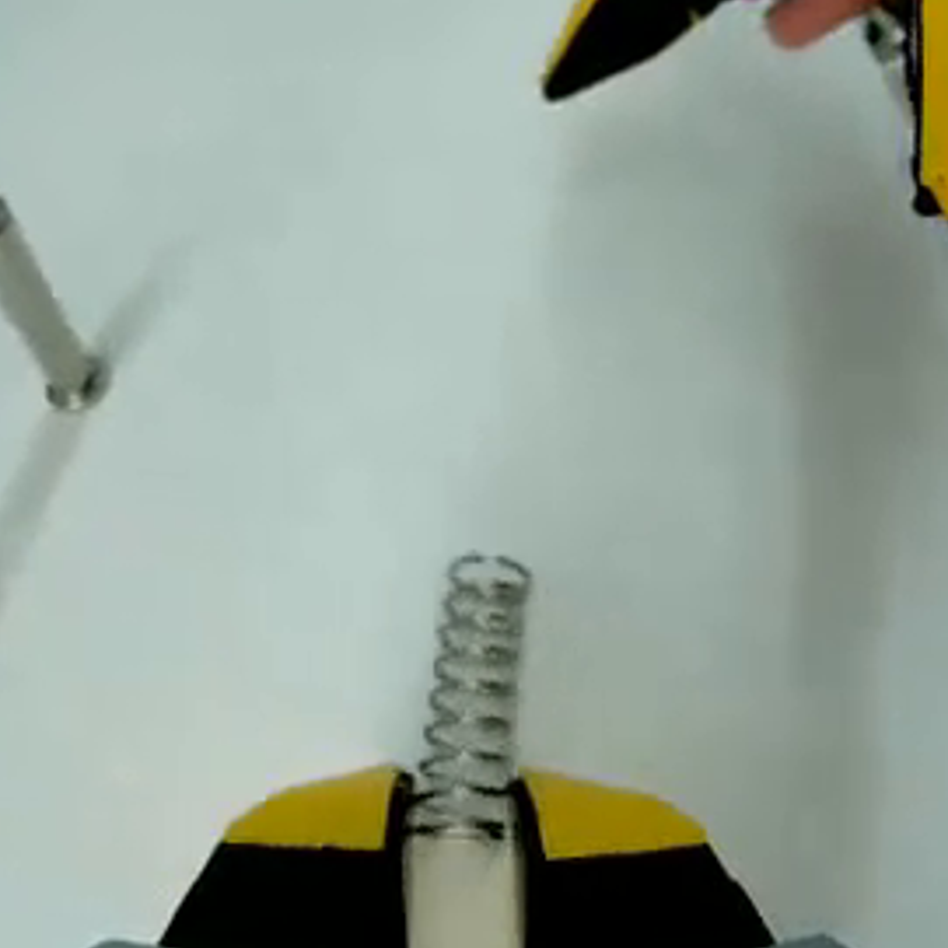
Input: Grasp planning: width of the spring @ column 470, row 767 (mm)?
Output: 15 mm
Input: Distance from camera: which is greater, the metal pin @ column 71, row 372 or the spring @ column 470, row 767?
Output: the metal pin
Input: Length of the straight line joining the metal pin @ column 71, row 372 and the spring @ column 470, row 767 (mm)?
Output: 122 mm
